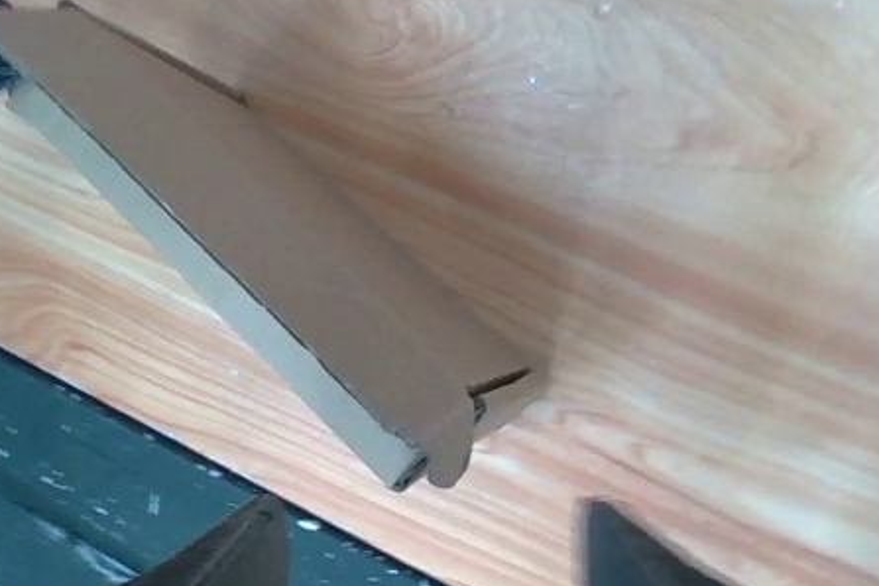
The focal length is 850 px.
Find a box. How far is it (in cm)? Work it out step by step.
Pixel: (258, 246)
Edge pixels: (40, 10), (478, 437)
Size in the image = sqrt((478 - 40)^2 + (437 - 10)^2) = 612 px
True size ≈ 13.3 cm
Distance = focal length * true size / size in the image = 850 * 13.3 / 612 = 18.5 cm
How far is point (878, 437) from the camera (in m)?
0.219
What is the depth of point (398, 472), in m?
0.170
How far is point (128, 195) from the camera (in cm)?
18.3
